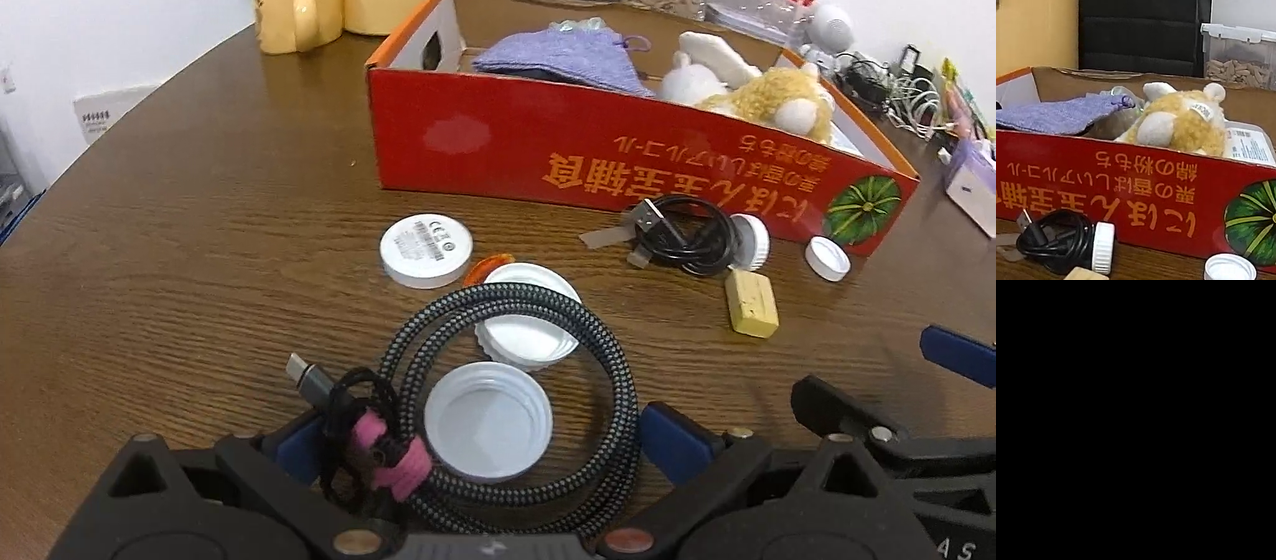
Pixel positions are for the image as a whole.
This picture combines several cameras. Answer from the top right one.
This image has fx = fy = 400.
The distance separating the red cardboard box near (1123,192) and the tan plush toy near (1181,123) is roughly five centimetres.
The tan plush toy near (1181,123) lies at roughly twenty-two centimetres from the camera.
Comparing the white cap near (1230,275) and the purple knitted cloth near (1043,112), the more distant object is the purple knitted cloth.
